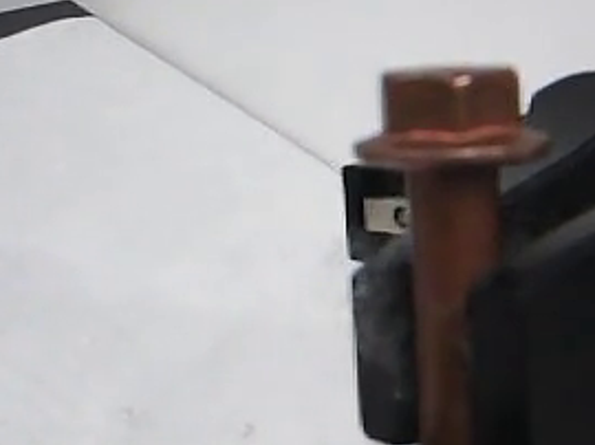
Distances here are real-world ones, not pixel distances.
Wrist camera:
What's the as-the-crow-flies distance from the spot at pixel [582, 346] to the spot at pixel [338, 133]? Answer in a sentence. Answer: The segment joining the spot at pixel [582, 346] and the spot at pixel [338, 133] has a length of 742 millimetres.
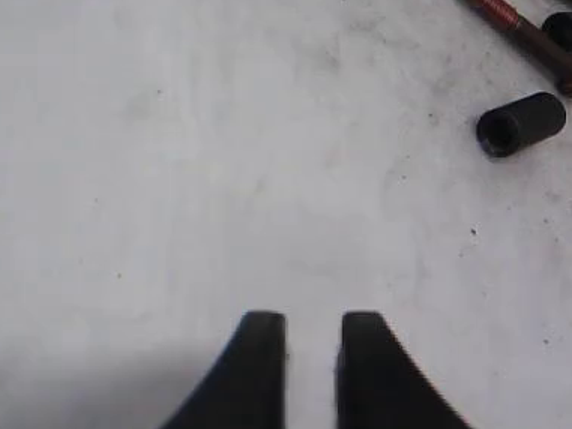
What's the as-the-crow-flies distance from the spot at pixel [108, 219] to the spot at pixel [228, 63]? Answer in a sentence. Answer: The segment joining the spot at pixel [108, 219] and the spot at pixel [228, 63] has a length of 61 millimetres.
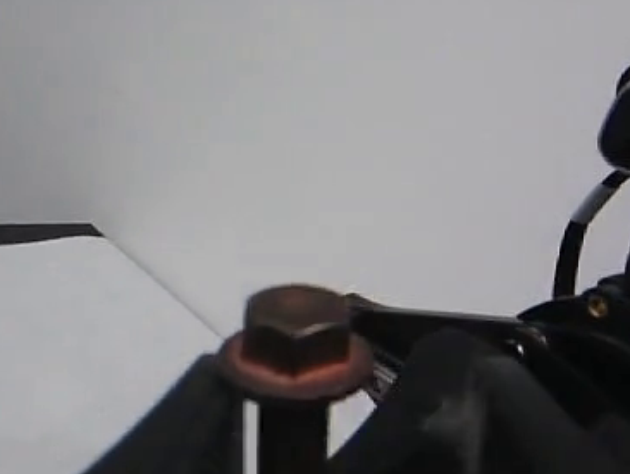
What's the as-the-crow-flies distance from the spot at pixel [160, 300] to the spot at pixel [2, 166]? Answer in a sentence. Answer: The segment joining the spot at pixel [160, 300] and the spot at pixel [2, 166] has a length of 242 millimetres.
